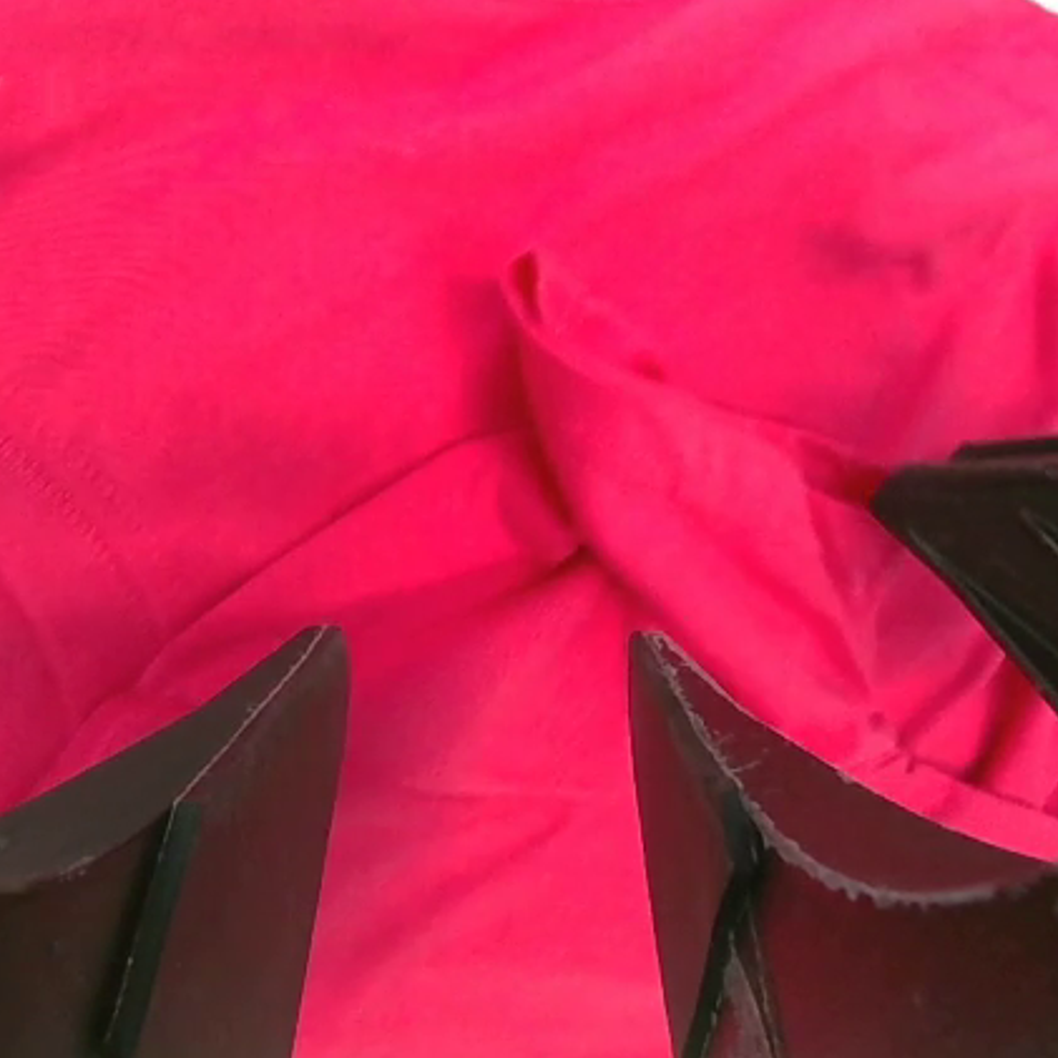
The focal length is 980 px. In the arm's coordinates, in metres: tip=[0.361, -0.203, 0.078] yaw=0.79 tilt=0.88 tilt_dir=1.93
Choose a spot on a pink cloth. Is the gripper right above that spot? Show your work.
Pink cloth: pixel (147, 355)
Where the gripper would land: (360, 587)
Offset right in the image ≈ -0.039 m
Offset up in the image ≈ 0.047 m
Image right, in the arm's axes = (cos(yaw), sin(yaw)) = (cos(0.79), sin(0.79)) = (0.704, 0.710)
Image up, in the arm's axes = (-sin(yaw), cos(yaw)) = (-0.710, 0.704)
Move = offset right × image right + offset up × image up = -0.039 × (0.704, 0.710) + 0.047 × (-0.710, 0.704) = (-0.061, 0.005) m
Target = tip + move = (0.361, -0.203) + (-0.061, 0.005) = (0.300, -0.198) m
Length of the move = √((-0.061)² + 0.005²) = 0.061 m
Lined up (within 0.02 m)? 0.061 ≥ 0.02, so no
